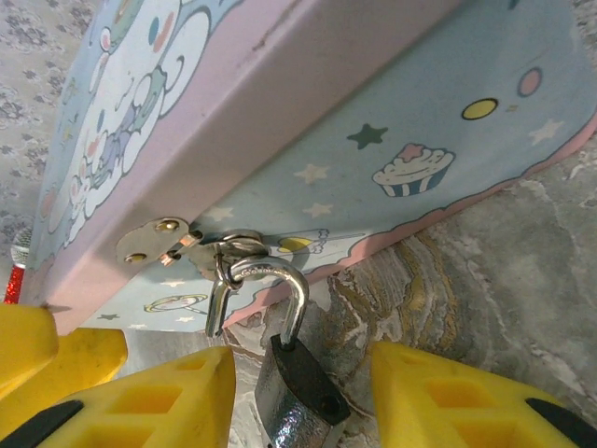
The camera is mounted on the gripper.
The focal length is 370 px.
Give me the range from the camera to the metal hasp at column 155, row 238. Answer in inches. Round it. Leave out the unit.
3
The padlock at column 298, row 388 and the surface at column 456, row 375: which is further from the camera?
padlock at column 298, row 388
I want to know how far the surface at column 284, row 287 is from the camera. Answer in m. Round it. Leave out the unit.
0.13
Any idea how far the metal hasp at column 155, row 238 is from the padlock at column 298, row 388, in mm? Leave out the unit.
55
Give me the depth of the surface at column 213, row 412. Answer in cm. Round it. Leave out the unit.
7
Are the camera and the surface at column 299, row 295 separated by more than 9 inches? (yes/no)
no
